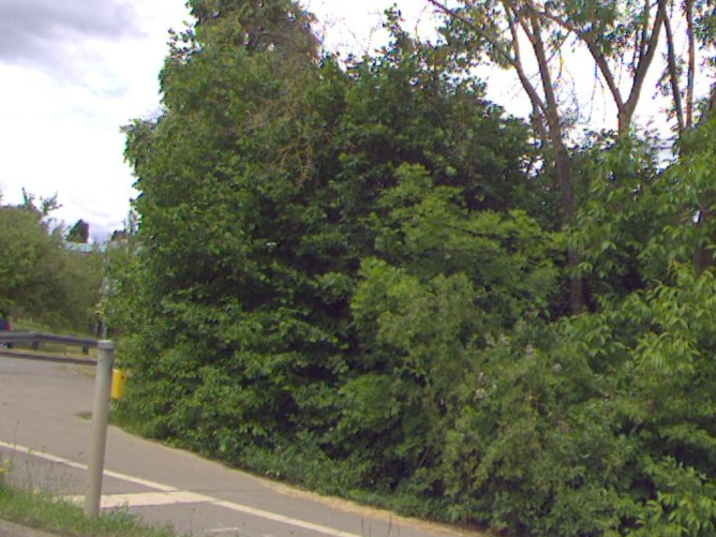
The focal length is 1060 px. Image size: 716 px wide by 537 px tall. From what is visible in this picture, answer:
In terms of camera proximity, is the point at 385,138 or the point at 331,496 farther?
the point at 385,138

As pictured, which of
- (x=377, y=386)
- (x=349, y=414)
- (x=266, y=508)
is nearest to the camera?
(x=266, y=508)

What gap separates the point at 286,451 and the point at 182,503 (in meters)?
3.30

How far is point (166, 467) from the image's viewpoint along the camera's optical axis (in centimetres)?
1232

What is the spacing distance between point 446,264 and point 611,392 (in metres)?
2.41

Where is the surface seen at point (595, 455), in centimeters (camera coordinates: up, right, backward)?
(-178, 237, -1024)

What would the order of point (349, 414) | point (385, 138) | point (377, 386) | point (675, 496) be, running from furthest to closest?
point (385, 138) → point (349, 414) → point (377, 386) → point (675, 496)

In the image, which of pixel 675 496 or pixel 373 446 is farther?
pixel 373 446

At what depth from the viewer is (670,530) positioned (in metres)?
9.36

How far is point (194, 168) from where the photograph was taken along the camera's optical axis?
15.4m

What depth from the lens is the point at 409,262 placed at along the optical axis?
13256mm

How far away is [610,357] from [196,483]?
15.5ft

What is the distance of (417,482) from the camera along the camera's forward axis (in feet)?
38.0

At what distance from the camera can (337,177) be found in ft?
49.0

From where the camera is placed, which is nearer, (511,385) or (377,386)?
(511,385)

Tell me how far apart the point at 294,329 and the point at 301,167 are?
230 centimetres

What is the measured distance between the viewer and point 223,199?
1410cm

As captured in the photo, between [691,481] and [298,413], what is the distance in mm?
5692

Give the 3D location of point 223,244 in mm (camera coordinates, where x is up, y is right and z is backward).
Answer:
(266, -1625, -13543)

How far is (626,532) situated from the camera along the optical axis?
407 inches

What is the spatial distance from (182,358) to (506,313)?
4477mm

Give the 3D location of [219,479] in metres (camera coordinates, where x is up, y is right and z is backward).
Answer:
(-2.30, -1.53, -12.01)

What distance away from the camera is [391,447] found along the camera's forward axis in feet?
40.5
